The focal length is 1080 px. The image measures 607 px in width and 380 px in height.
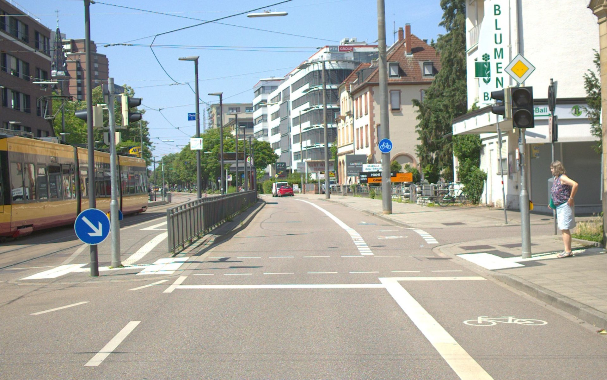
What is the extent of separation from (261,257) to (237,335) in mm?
11033

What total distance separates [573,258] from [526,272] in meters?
1.75

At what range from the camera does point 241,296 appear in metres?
14.7

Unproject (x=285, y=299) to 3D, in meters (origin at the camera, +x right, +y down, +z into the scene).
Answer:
(-0.21, 1.52, 14.56)

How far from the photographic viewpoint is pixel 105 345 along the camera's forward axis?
1055cm

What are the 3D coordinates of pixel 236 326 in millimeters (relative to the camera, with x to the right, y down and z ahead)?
(-718, 1531, 11873)

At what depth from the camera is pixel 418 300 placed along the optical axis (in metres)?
14.5

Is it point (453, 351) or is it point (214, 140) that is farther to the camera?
point (214, 140)

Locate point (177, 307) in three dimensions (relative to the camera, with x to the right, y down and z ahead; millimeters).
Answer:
(-1542, 1502, 13490)

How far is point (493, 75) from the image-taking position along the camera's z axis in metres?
41.5

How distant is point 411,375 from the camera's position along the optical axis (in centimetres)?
895

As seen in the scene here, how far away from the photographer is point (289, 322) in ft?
40.0

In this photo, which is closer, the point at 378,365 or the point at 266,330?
the point at 378,365

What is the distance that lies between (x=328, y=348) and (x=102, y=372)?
7.67 ft

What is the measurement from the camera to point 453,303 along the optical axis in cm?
1391

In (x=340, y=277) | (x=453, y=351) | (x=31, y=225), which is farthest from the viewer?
(x=31, y=225)

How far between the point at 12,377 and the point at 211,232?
19227 millimetres

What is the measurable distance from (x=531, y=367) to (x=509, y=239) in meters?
16.9

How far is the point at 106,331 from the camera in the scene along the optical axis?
37.7ft

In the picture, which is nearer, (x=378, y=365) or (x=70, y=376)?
(x=70, y=376)

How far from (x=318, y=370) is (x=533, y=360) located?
1.99m

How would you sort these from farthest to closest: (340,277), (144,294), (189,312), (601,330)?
(340,277), (144,294), (189,312), (601,330)

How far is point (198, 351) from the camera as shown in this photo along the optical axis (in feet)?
33.4
